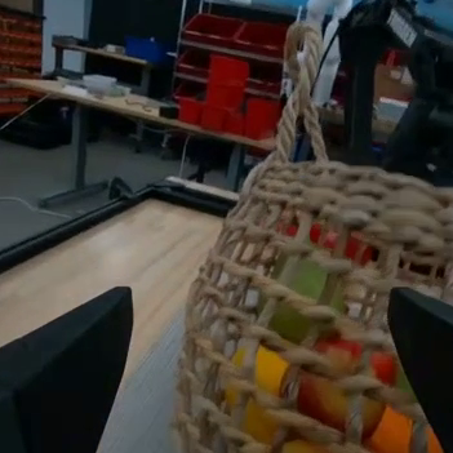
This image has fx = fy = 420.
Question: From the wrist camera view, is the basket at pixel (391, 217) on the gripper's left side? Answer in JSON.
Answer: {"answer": false}

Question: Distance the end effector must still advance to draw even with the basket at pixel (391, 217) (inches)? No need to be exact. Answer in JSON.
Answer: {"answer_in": 3}

